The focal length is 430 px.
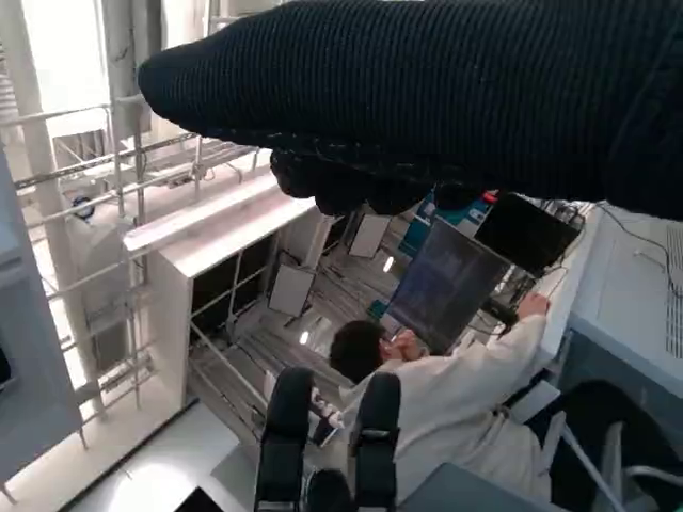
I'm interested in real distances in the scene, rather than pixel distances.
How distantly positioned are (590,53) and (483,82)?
0.013m

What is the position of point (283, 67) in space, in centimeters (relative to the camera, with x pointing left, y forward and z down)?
(0.9, 7.1, -3.1)

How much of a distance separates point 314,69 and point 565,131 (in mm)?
38

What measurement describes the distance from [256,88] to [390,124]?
25 millimetres

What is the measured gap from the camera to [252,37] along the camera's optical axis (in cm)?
7.4

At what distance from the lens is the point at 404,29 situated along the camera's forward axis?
0.064 meters

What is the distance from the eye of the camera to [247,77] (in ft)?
0.243

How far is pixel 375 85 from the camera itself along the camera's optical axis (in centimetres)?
6.5

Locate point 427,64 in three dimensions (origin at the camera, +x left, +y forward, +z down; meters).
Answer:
(-0.013, 0.062, -0.027)

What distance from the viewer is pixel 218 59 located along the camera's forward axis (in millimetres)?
76

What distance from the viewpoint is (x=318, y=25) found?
0.068 metres

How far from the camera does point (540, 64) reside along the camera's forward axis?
5.6 cm

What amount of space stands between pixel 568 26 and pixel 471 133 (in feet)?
0.056

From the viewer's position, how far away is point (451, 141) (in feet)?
0.210

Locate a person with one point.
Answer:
(447,411)
